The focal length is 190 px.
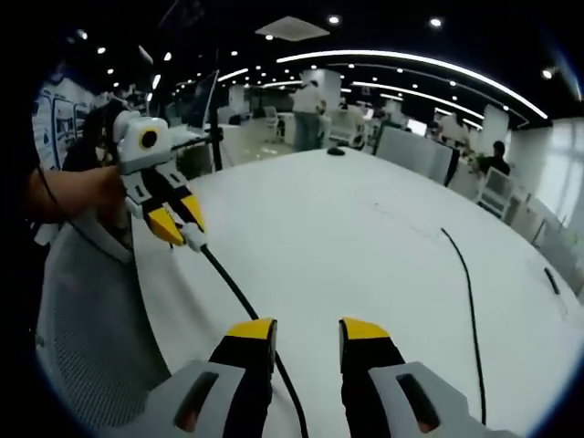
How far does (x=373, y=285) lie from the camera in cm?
29.7

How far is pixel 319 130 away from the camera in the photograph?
342.6 cm

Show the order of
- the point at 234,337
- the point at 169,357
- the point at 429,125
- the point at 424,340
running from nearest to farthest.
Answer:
the point at 234,337 < the point at 169,357 < the point at 424,340 < the point at 429,125

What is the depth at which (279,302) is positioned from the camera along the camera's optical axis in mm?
263

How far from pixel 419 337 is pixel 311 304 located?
17.6 cm

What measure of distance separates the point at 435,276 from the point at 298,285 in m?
0.28

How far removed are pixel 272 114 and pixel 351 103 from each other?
2.14 meters

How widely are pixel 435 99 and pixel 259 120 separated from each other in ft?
18.13

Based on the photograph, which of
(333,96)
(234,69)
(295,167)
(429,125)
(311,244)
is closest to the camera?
(311,244)

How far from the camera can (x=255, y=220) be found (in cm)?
42.4

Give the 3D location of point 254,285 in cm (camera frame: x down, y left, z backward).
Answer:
(9.0, 7.1, -28.3)

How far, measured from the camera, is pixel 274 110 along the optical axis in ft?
13.98

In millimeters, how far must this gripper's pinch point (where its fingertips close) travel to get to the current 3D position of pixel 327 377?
129

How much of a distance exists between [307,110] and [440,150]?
2.93 meters

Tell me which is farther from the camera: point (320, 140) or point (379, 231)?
point (320, 140)

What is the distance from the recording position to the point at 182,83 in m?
3.44

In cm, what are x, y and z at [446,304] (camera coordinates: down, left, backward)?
(14.1, -26.5, -25.4)

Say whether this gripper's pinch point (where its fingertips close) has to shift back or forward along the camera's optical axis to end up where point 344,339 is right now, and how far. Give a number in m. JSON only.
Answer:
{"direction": "back", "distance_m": 0.046}

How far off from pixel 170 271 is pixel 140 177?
0.18 metres

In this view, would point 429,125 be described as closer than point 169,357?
No

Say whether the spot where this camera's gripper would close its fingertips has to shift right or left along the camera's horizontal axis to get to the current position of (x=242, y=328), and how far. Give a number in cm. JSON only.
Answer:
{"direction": "left", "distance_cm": 3.4}

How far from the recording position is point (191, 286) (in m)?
0.26

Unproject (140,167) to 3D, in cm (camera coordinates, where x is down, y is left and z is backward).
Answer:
(-7.7, 20.6, -17.9)

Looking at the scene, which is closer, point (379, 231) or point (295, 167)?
point (379, 231)

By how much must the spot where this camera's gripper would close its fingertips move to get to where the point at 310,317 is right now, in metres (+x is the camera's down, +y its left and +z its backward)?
(0.063, -0.011, -0.120)

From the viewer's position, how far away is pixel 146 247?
12.40 inches

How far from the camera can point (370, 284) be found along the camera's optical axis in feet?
0.98
